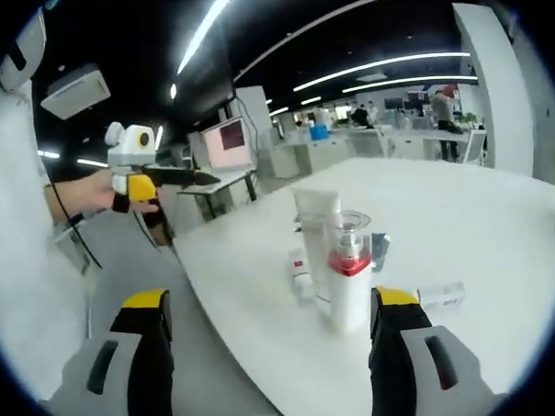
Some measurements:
Compare the depth of the point at (357, 114) and the point at (159, 113); which is closer to the camera? Tell me briefly. -> The point at (159, 113) is the nearer one.
Camera-wise, the point at (311, 154) or the point at (244, 316), which is closer? Tell me briefly. -> That's the point at (244, 316).
Length of the straight line joining the point at (273, 205) and the point at (272, 131)? Tell me briefly. -> That's roughly 4.07 meters.
Nearer to camera: the point at (272, 131), or the point at (273, 205)? Tell me briefly. -> Should be the point at (273, 205).
Please compute the straight-line distance between the point at (345, 73) and the point at (311, 154). Tell me briefly. -> About 3.30 meters.
What is the distance between the camera and the point at (345, 73)? Tell me briefly. -> That's 4.25 meters.
